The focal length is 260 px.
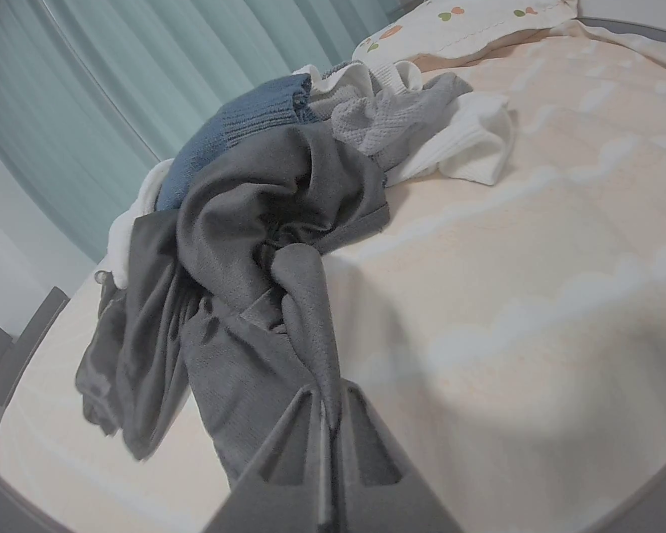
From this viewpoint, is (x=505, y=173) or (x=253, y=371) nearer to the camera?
(x=253, y=371)

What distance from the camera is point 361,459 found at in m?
0.056

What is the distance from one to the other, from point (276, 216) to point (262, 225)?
0.012m

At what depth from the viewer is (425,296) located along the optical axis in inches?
4.75

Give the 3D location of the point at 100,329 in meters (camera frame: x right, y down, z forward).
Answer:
(-0.207, 0.060, 0.179)

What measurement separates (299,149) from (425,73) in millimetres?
316

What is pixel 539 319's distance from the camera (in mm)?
85

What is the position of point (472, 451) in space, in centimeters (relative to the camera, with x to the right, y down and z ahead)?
(4.6, 6.1, 7.0)

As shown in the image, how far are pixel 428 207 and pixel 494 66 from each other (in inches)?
11.85

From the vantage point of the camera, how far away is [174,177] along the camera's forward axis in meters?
0.204

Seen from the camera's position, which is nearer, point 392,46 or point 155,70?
point 392,46

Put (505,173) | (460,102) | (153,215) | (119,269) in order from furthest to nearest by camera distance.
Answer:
(119,269)
(153,215)
(460,102)
(505,173)

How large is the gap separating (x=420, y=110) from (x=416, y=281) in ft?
0.373

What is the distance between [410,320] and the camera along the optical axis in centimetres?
11.7

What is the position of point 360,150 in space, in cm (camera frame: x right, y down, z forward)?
(2.0, -8.0, 17.0)

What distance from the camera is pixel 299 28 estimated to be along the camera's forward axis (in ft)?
3.085

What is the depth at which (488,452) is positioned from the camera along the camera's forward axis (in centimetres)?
6.7

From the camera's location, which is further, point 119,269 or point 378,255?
point 119,269

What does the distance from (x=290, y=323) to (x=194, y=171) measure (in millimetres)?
167

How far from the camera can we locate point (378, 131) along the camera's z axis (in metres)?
0.161

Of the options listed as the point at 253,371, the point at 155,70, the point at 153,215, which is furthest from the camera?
the point at 155,70

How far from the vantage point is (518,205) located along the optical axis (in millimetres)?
122

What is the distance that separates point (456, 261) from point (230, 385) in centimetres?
12.5
